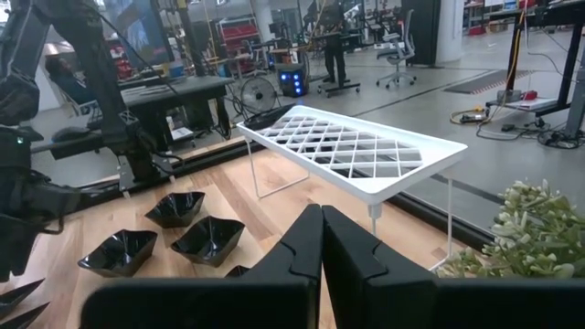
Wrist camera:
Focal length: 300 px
Relative to the gripper, the white lattice rack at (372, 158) is on the right.
The up/down offset of the plant from the tool axis, in the gripper's own frame, is 28 mm down.
Projected onto the approach axis, the distance from the fingertips to the white lattice rack comes to 228 mm.
To be level with the plant, the gripper must still advance 17 mm.
To line the gripper up with the plant, it needs to move 101 mm right.
